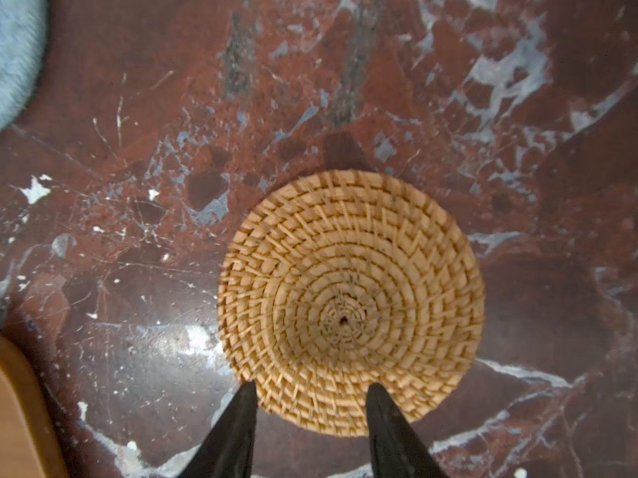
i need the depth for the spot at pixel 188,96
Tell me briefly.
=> Relative to the camera, the spot at pixel 188,96 sits at a depth of 100 millimeters.
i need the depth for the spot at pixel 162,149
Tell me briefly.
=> Relative to the camera, the spot at pixel 162,149 sits at a depth of 104 millimeters.
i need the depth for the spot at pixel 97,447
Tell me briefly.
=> Relative to the camera, the spot at pixel 97,447 sits at a depth of 130 millimeters.
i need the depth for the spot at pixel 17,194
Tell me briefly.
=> Relative to the camera, the spot at pixel 17,194 sits at a depth of 109 millimeters.
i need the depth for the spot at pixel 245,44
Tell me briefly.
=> Relative to the camera, the spot at pixel 245,44 sits at a depth of 96 millimeters.
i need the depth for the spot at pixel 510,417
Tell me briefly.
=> Relative to the camera, the spot at pixel 510,417 sits at a depth of 120 millimeters.
